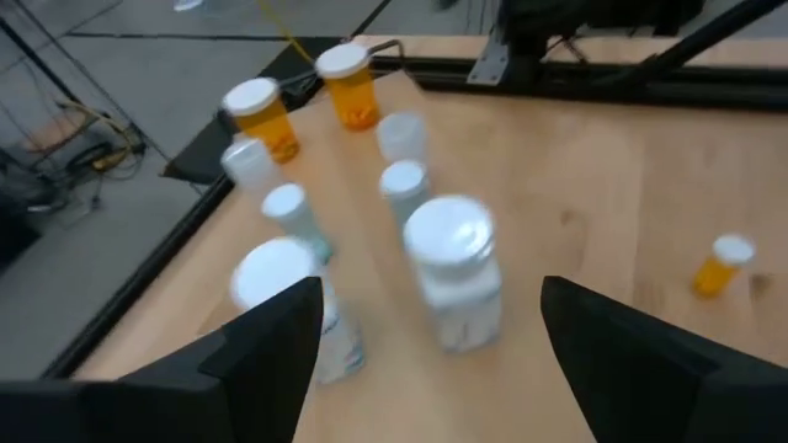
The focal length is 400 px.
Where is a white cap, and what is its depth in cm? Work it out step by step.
Location: (340, 62)
Edges: (318, 71), (365, 50)
Apparent size = sqrt((365 - 318)**2 + (71 - 50)**2) = 51 px
Real size ~ 4.5 cm
Distance from the camera = focal length * real size / apparent size = 400 * 4.5 / 51 = 35.3 cm
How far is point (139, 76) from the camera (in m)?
3.117
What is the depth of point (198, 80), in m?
2.877
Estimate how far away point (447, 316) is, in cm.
19.4
